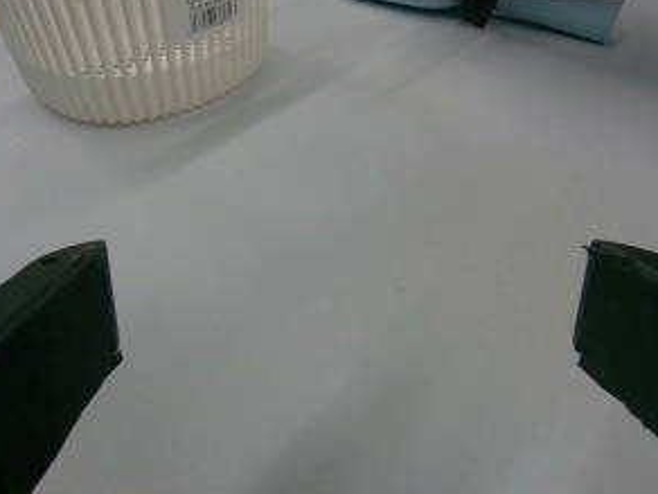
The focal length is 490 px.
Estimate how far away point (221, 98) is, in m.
0.296
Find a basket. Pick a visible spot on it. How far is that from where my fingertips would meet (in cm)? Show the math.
Where the fingertips would meet: at (348, 256), depth ≈ 11.4 cm
Basket: at (134, 30), depth ≈ 23.5 cm
Ahead = object depth - fingertip depth = 23.5 - 11.4 = 12.1 cm
Right of the fingertips ≈ -9.3 cm
Down from the fingertips ≈ -10.1 cm
Total distance = √(ahead² + right² + down²) = √(12.1² + (-9.3)² + (-10.1)²) = 18.3 cm
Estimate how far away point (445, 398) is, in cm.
16.2
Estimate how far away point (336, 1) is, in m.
0.420
